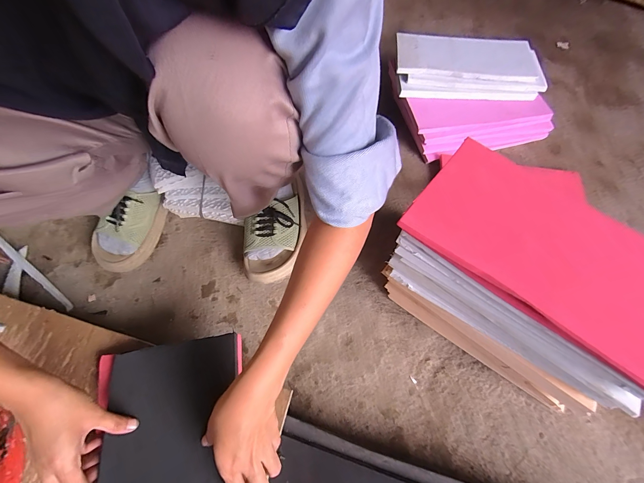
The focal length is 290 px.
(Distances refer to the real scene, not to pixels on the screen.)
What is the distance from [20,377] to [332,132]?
1.156 feet

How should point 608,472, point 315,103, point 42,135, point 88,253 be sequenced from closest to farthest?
1. point 315,103
2. point 42,135
3. point 608,472
4. point 88,253

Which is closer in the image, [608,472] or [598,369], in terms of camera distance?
[598,369]

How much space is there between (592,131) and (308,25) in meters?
0.82

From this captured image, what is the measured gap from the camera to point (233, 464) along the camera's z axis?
0.28m

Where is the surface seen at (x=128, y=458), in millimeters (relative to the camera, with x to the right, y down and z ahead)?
(-220, 246, 326)

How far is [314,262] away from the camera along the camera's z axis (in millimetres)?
274

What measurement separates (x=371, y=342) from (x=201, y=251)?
13.68 inches

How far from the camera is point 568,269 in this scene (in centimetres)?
34.9

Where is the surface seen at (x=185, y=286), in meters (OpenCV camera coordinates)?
(-0.241, 0.078, 0.506)

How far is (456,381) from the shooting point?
444 millimetres

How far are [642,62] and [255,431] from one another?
1.20 metres

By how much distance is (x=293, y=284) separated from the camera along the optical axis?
11.29 inches

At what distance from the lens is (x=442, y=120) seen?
0.62m

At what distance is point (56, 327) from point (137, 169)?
0.26 meters

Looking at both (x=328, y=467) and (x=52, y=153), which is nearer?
(x=52, y=153)

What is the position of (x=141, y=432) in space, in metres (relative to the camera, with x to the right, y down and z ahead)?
(-0.211, 0.223, 0.336)

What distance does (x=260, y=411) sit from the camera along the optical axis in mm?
275

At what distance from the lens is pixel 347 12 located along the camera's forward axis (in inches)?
6.49

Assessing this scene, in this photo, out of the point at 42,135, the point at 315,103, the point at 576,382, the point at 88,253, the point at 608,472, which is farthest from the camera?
the point at 88,253

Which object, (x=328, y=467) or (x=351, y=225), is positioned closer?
(x=351, y=225)

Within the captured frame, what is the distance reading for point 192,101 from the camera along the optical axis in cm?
17.7

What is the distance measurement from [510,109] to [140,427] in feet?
2.72
